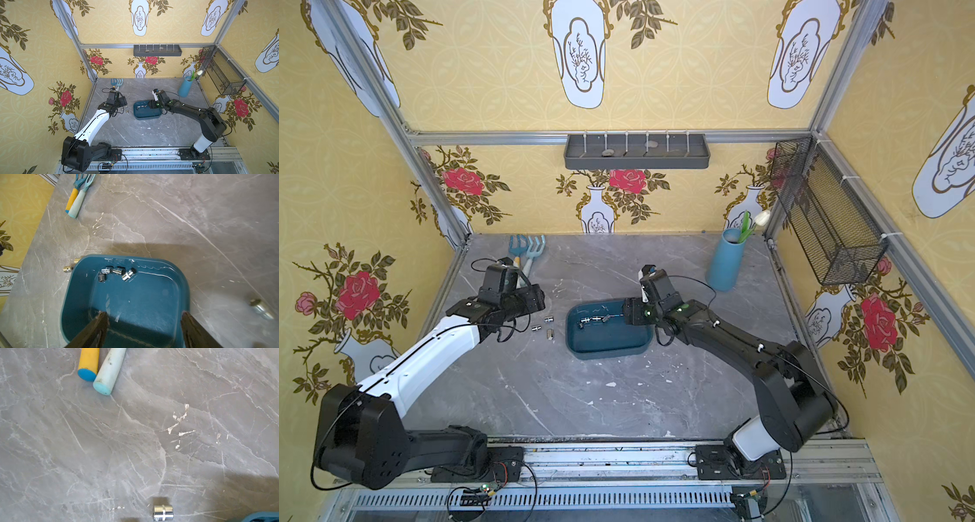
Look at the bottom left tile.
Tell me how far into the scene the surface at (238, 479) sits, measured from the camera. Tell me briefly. Roughly 0.250 m from the viewpoint.
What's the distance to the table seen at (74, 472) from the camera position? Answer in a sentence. The table seen at (74, 472) sits about 0.241 m away.
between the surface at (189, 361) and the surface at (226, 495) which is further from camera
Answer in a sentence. I'd go with the surface at (189, 361).
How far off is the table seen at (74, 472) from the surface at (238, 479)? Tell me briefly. Close to 0.238 m.
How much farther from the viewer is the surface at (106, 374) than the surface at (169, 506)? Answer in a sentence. Depth difference is 0.046 m.
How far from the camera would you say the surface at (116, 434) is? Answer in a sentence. It's roughly 0.262 m from the lens.
